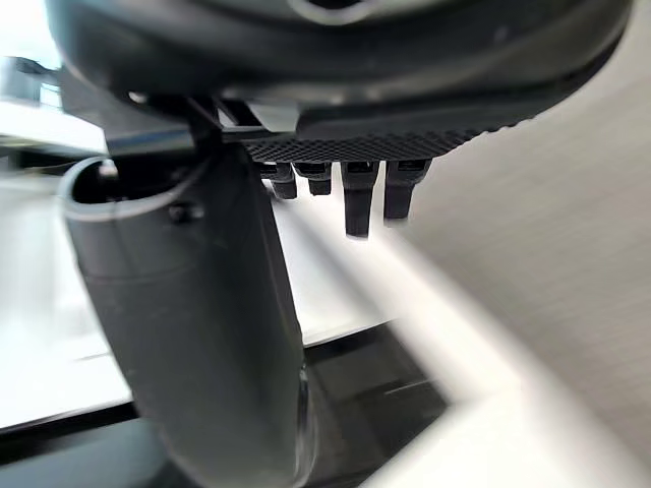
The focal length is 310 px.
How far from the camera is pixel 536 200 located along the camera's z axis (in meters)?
0.49

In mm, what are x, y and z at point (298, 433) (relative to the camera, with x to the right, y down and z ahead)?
(-9, 48, 81)

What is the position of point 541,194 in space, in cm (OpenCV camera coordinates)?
(33.3, -8.6, 48.7)

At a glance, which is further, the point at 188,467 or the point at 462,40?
the point at 188,467

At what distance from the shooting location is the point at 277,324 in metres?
0.07

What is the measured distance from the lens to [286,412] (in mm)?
76

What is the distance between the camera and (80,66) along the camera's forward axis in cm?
4.5

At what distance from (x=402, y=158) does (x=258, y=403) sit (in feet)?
0.24

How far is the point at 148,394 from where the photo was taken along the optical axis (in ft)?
0.21

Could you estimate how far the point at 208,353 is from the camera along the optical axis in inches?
2.37

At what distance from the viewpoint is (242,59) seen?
44mm

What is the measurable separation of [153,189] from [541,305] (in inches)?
22.09

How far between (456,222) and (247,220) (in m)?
0.58

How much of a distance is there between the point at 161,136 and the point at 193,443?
0.217 feet

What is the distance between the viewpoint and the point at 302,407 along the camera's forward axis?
3.27 inches

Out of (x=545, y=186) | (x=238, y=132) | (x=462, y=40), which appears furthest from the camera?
(x=545, y=186)

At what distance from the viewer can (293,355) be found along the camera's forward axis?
0.08 m

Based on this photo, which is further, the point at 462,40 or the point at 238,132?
the point at 238,132

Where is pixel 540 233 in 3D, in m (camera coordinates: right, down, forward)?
(0.329, -0.025, 0.482)

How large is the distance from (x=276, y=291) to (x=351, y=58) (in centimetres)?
4.7

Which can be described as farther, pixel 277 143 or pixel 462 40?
pixel 277 143

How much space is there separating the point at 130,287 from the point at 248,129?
3.7 cm

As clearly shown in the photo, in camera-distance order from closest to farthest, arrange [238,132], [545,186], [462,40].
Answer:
[462,40], [238,132], [545,186]
